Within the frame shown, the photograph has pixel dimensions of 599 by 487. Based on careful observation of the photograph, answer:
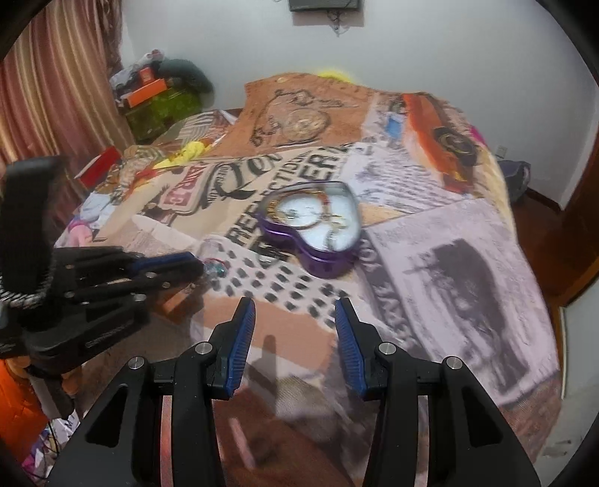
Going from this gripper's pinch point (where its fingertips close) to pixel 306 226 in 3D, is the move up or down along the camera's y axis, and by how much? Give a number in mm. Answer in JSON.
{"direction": "up", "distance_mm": 57}

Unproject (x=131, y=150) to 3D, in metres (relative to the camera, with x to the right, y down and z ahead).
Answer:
(-0.752, -0.455, 0.825)

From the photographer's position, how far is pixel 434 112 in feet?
1.710

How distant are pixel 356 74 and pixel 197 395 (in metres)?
1.530

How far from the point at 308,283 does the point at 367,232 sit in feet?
0.287

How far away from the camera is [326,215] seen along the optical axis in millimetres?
224

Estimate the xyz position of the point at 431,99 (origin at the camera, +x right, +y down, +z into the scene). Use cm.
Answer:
(45.9, -48.6, 53.8)

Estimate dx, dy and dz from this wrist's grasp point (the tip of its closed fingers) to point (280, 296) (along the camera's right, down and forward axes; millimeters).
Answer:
(-10, 3, 56)

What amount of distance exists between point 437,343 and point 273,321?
0.129 metres

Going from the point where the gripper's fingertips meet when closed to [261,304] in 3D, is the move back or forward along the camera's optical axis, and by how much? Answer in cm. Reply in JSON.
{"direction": "forward", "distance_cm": 5.0}

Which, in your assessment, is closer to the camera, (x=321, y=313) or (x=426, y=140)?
(x=321, y=313)

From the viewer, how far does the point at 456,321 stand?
0.491 ft

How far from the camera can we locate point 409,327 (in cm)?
15.8

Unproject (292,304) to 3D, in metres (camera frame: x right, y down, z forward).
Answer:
(0.001, 0.045, 0.179)

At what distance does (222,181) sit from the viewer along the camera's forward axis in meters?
0.332

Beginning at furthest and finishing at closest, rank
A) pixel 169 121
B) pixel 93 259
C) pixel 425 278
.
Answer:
pixel 169 121
pixel 425 278
pixel 93 259

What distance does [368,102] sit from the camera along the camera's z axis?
60.2cm

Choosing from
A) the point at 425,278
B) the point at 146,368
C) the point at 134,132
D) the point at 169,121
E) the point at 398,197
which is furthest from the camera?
the point at 134,132

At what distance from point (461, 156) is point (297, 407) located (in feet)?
2.141

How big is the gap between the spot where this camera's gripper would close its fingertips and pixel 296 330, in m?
0.040

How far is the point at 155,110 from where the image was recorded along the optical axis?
1.130 meters

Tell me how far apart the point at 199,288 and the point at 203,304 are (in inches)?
0.63

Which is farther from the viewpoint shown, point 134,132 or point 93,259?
point 134,132

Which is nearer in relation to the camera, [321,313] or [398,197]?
[321,313]

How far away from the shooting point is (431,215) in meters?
0.236

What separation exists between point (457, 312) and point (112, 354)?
0.303m

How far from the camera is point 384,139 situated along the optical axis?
1.417 feet
